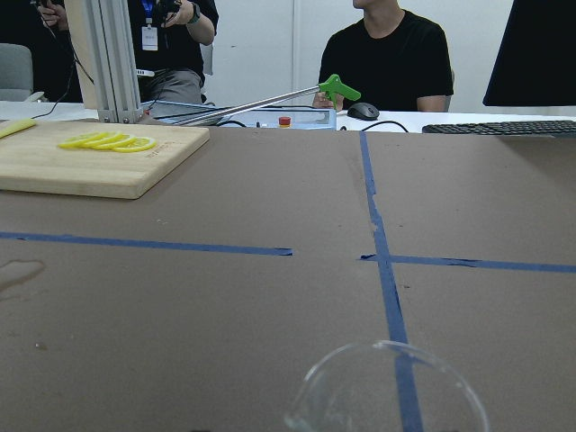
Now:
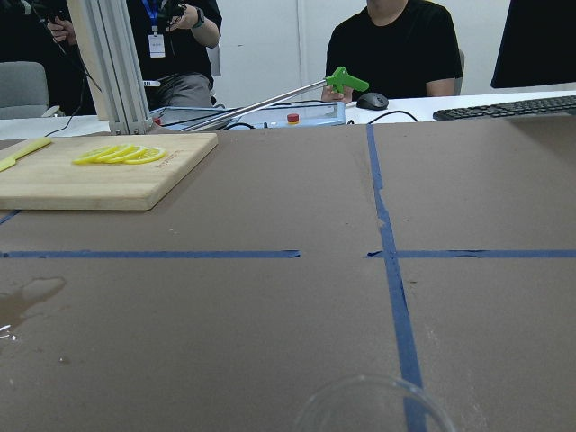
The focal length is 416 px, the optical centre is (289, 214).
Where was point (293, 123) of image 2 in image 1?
[285, 126]
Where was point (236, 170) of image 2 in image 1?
[227, 166]
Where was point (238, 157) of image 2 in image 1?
[230, 154]
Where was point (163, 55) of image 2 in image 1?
[155, 48]
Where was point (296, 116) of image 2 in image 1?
[288, 119]
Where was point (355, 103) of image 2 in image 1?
[345, 112]
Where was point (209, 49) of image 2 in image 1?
[203, 46]
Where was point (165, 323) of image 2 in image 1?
[150, 314]
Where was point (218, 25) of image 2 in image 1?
[214, 23]
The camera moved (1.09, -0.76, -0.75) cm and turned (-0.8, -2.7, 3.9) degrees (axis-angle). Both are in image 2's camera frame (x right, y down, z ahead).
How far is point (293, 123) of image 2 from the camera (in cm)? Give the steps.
Match in image 1: (285, 126)
Lens distortion: small
With the camera's turn undone = (285, 126) rotated by (0.8, 2.7, -3.9) degrees = (298, 120)
Shift in x = 298 − 293 = 5 px, too small to triangulate
Estimated depth ≈ 100.5 cm
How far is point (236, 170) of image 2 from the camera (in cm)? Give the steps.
Match in image 1: (227, 166)
Lens distortion: small
With the camera's turn undone = (227, 166) rotated by (0.8, 2.7, -3.9) degrees = (244, 164)
Shift in x = 244 − 236 = 8 px, too small to triangulate
Estimated depth ≈ 53.1 cm
